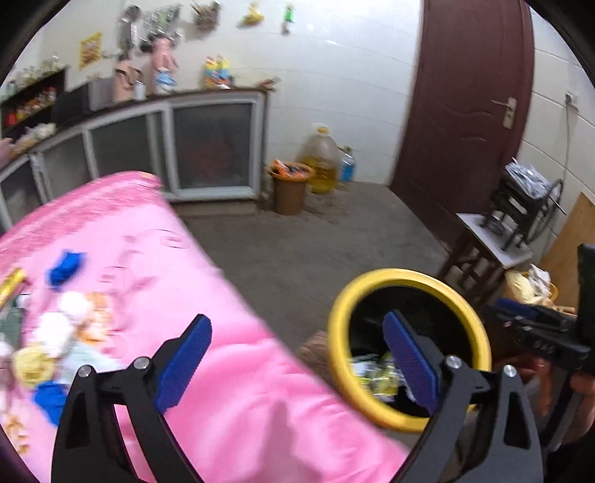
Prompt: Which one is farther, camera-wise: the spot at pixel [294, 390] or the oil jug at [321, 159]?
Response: The oil jug at [321, 159] is further away.

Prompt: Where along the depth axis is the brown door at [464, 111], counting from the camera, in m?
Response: About 0.929 m from the camera.

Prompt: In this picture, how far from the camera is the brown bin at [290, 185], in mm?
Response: Close to 1253 mm.

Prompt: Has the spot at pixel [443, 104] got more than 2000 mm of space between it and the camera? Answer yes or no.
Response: No.

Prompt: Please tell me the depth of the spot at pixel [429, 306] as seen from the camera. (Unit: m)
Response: It's 0.367 m away.

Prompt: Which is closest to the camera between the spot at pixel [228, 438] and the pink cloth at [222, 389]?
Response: The spot at pixel [228, 438].

